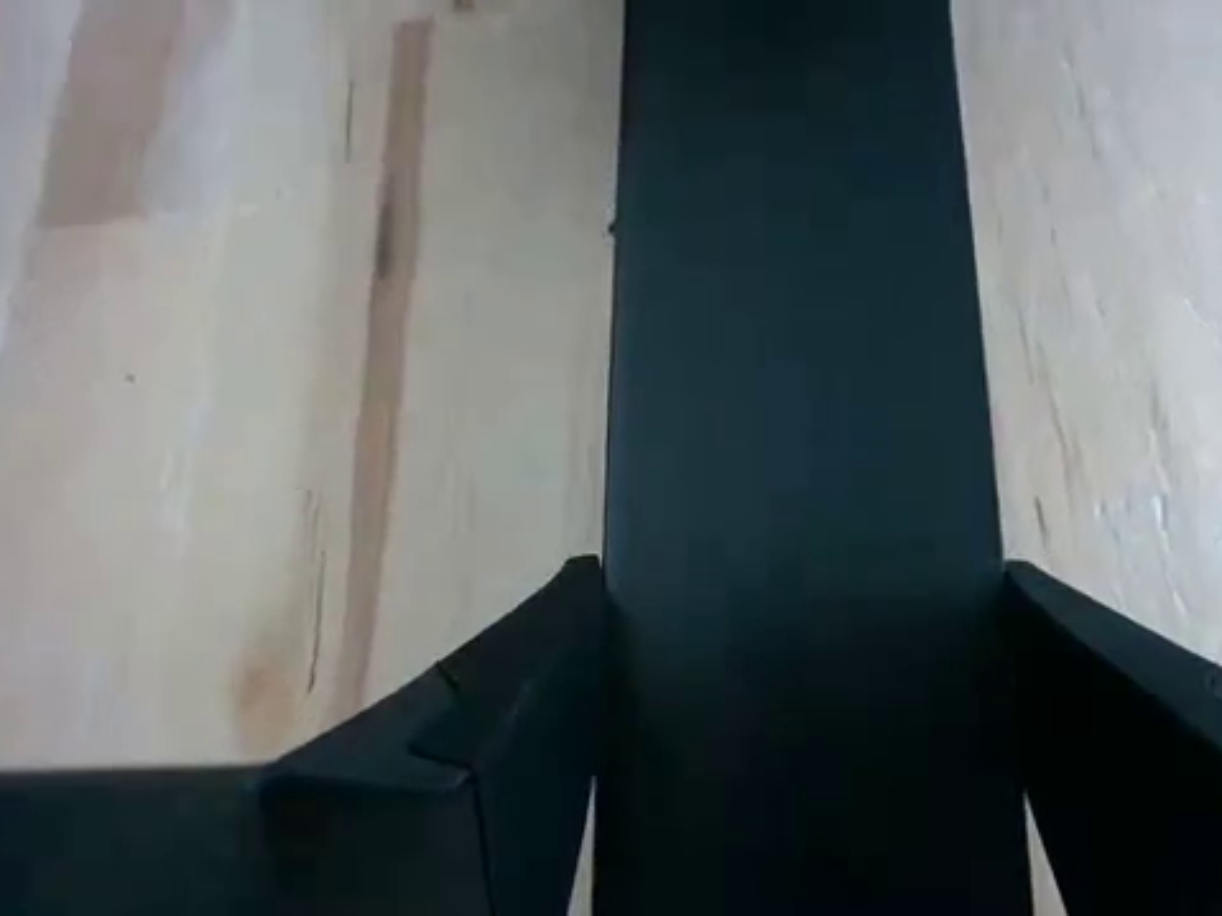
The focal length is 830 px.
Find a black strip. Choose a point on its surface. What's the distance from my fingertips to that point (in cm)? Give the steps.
Where the fingertips would meet: at (806, 602), depth ≈ 10.9 cm
Black strip: at (812, 792), depth ≈ 8.9 cm
Forward = object depth − fingertip depth = 8.9 − 10.9 = -2.0 cm
Right of the fingertips ≈ -0.1 cm
Down from the fingertips ≈ 1.7 cm
Total distance = √(forward² + right² + down²) = √((-2.0)² + (-0.1)² + 1.7²) = 2.6 cm
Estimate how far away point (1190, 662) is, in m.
0.076
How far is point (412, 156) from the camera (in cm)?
18.6
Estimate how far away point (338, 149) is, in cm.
18.9
